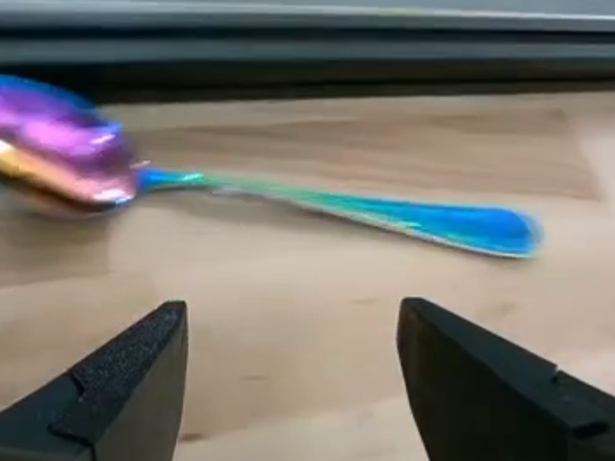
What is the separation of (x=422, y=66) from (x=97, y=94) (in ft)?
0.34

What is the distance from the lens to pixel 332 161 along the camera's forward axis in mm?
174

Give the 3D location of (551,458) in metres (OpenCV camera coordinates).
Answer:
(0.027, 0.025, 0.065)

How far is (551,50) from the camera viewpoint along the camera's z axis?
8.20 inches

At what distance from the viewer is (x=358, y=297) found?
0.516ft

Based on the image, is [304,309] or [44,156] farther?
[304,309]

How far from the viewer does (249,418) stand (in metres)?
0.13

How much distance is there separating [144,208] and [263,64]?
0.06 meters

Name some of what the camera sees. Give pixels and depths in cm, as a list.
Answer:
- iridescent spoon [33,142]: 12.6 cm

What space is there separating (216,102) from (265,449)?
99mm

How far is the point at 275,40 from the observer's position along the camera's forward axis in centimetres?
16.9

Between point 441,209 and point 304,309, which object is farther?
point 441,209

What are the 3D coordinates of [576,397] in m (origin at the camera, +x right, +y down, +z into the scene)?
(0.032, 0.020, 0.071)

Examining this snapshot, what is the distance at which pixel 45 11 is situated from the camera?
14.3 centimetres

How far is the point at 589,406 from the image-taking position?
6.9 cm

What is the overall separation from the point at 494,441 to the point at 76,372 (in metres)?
0.06

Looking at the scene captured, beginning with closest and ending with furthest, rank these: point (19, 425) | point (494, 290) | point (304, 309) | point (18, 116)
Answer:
point (19, 425), point (18, 116), point (304, 309), point (494, 290)

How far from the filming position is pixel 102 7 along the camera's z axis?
150 millimetres
